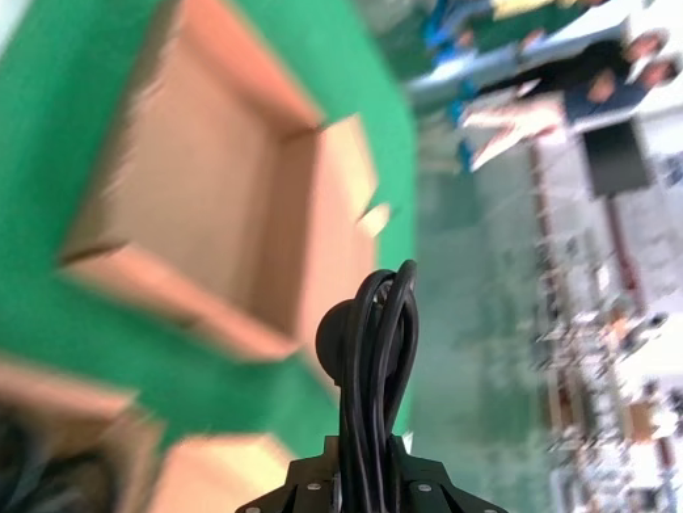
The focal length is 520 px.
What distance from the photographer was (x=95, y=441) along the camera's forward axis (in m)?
0.28

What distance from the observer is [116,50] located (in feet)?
1.25

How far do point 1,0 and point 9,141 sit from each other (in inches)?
3.54

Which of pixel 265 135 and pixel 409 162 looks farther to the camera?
pixel 409 162

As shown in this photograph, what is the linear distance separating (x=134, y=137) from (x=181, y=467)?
0.21 meters

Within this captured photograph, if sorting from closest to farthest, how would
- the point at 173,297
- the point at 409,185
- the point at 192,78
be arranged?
the point at 173,297 → the point at 192,78 → the point at 409,185

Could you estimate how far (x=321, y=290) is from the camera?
1.583 ft

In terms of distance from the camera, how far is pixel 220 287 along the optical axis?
420mm

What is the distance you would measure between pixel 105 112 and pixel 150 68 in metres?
0.04

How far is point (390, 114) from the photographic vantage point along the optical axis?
861 mm

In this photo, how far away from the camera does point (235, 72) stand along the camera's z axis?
0.47 metres

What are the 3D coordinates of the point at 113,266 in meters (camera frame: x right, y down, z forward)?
(-0.127, 0.006, 0.287)

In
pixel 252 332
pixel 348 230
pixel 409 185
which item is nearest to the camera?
pixel 252 332

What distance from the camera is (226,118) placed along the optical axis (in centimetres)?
47.2

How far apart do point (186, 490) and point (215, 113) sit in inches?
12.16

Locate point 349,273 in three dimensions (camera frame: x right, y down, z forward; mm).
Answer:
(9, 20, 596)

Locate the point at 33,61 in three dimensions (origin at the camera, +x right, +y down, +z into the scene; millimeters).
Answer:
(-191, -121, 323)

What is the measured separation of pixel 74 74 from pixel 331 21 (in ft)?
1.55

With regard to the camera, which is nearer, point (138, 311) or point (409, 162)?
point (138, 311)

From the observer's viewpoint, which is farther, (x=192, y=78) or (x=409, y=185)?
(x=409, y=185)

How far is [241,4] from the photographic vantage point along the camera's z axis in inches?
21.55

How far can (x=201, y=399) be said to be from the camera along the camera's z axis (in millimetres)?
378

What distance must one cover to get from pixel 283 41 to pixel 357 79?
7.29 inches
